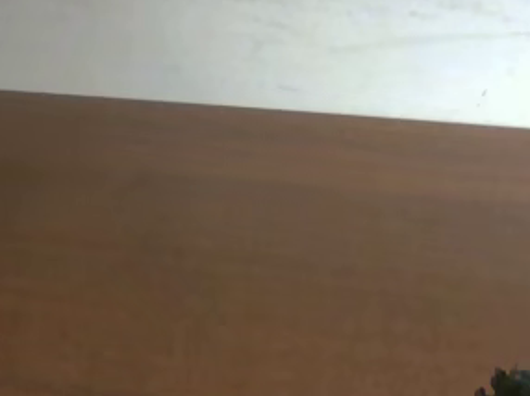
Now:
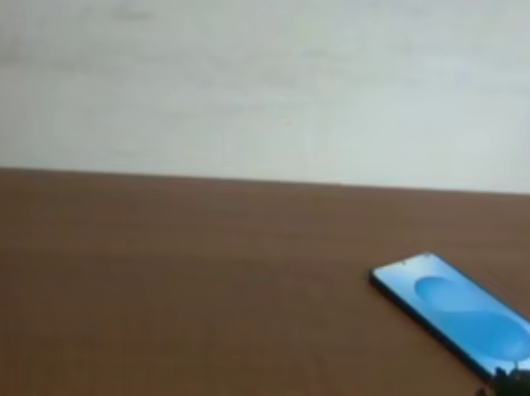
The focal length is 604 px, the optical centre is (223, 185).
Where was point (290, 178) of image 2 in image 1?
[471, 119]
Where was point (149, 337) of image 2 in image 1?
[321, 260]
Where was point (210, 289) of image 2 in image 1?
[385, 220]
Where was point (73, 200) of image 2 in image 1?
[240, 132]
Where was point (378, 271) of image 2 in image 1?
out of view
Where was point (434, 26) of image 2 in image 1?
out of view
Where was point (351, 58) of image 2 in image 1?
out of view
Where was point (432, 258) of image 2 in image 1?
out of view
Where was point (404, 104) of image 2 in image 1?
out of view
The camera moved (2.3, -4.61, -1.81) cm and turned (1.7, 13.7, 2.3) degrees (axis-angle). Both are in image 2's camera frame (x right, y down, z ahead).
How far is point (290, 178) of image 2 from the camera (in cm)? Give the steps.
Match in image 1: (471, 119)
Lens distortion: small
Corrected for the turn = (471, 119) rotated by (-1.7, -13.7, -2.3) degrees = (312, 134)
Disparity in y = 134 - 178 = -44 px
Pixels from centre = 134 - 185 = -51 px
Depth = (focal length * move down - pixels from centre * move ahead) / disparity = (604 * (-4.61) - (-51) * (-1.81)) / (-44) = (-2784.44 - 92.31) / (-44) = -2876.75 / (-44) = 65.4 cm
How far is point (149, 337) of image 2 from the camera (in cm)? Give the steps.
Match in image 1: (321, 260)
Lens distortion: small
Corrected for the turn = (321, 260) rotated by (-1.7, -13.7, -2.3) degrees = (179, 276)
Disparity in y = 276 - 337 = -61 px
Pixels from centre = 276 - 185 = 91 px
Depth = (focal length * move down - pixels from centre * move ahead) / disparity = (604 * (-4.61) - 91 * (-1.81)) / (-61) = (-2784.44 - (-164.71)) / (-61) = -2619.73 / (-61) = 42.9 cm
